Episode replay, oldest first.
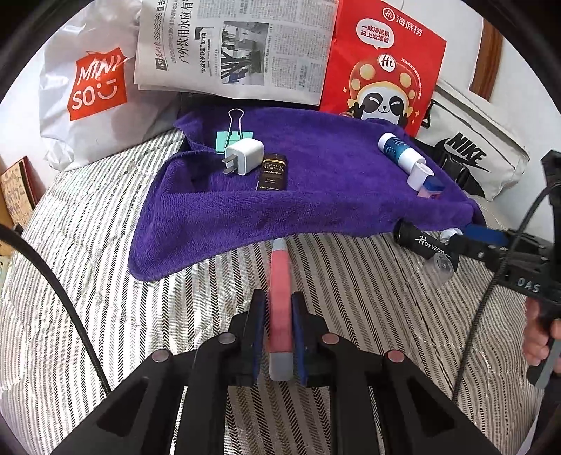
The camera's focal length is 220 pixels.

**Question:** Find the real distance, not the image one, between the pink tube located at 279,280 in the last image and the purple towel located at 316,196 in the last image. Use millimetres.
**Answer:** 61

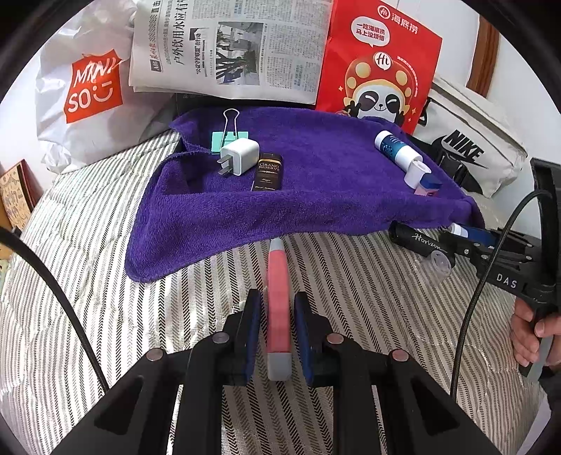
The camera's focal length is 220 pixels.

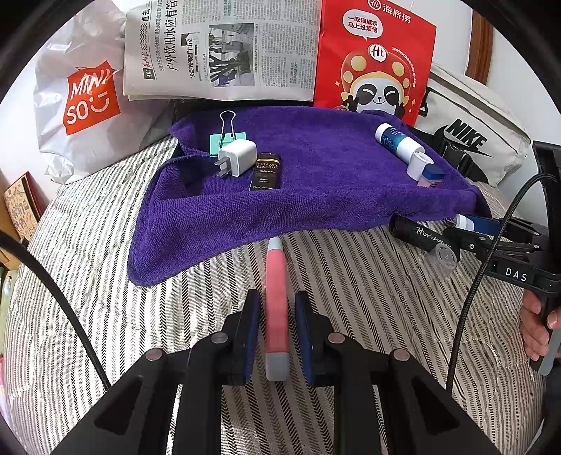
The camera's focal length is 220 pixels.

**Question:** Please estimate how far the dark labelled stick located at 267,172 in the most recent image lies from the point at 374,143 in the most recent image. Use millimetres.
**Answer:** 201

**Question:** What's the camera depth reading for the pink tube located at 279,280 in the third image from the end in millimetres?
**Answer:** 120

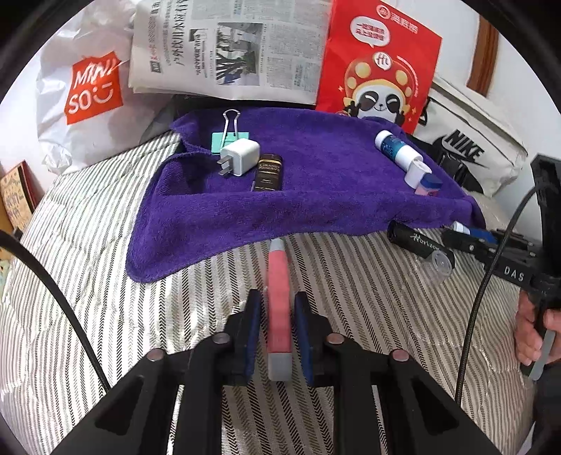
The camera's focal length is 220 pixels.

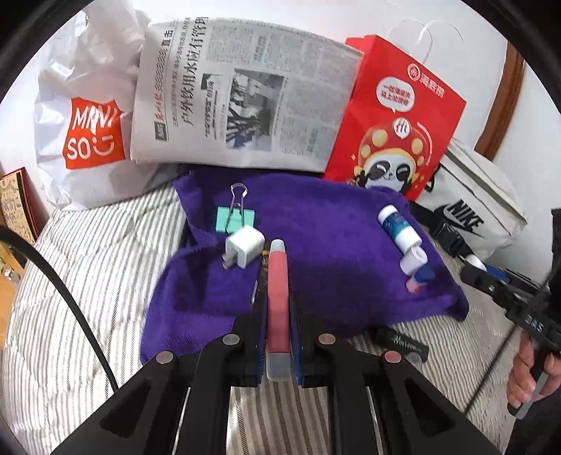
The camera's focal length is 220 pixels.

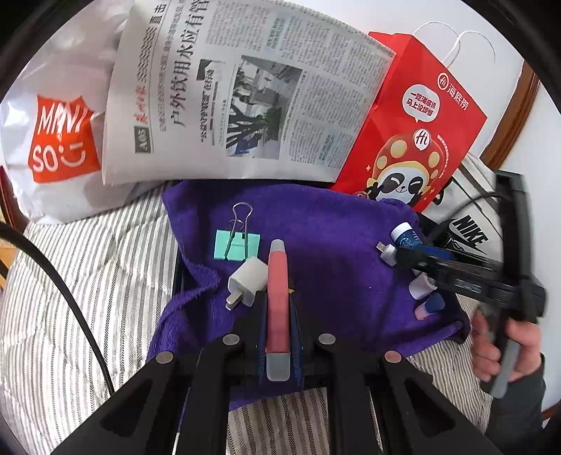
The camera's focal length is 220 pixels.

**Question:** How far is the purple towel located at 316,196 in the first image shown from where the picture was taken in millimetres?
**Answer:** 140

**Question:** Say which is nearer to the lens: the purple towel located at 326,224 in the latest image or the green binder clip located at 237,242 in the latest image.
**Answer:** green binder clip

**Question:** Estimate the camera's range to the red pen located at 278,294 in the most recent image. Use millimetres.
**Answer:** 118

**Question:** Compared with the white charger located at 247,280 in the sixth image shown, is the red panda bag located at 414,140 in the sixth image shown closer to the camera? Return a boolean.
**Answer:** False

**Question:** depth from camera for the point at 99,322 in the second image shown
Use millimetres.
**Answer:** 99

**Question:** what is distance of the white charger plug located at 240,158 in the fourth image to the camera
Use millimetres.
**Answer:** 181

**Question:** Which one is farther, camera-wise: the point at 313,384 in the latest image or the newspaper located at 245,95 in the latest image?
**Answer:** newspaper located at 245,95 in the latest image

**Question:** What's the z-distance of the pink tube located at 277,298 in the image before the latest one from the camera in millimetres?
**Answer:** 116

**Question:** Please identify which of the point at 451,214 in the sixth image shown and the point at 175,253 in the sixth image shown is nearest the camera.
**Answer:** point at 175,253 in the sixth image shown

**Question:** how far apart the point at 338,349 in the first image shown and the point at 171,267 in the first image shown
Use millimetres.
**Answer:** 112

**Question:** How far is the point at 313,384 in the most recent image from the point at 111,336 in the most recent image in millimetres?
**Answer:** 163

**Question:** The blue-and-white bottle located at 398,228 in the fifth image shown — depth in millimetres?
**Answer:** 277

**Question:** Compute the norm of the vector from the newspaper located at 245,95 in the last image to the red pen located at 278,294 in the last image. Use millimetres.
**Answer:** 175

